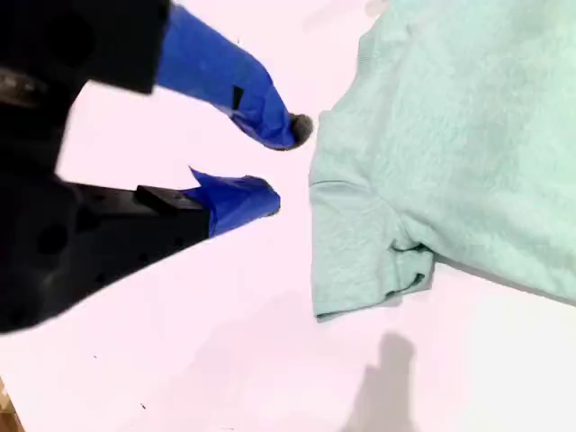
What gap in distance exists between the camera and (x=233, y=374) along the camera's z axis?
8.54 inches

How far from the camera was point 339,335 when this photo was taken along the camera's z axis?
18.5 centimetres

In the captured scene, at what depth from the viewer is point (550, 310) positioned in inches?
5.40

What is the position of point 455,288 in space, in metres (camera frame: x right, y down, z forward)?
(0.060, 0.036, 0.160)

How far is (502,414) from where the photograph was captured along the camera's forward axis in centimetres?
13.5

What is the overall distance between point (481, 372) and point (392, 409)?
40 millimetres

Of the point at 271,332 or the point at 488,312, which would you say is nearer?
the point at 488,312

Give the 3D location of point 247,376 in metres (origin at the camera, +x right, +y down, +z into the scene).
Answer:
(-0.032, 0.099, 0.210)

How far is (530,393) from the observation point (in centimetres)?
13.2

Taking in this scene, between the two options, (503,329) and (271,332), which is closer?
(503,329)

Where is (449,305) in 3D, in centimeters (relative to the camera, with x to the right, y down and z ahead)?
(5.7, 4.3, 15.9)

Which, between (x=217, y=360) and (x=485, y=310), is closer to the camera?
(x=485, y=310)

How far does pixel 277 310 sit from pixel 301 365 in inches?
1.38

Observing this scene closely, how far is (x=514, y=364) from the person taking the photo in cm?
13.8

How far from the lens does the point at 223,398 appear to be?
0.705 feet

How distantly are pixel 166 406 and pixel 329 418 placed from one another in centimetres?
12.0

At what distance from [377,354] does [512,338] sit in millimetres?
55

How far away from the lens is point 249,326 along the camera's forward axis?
0.223 metres

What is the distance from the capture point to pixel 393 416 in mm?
156

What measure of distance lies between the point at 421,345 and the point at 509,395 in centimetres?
3.4

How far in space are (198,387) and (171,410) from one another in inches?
0.98
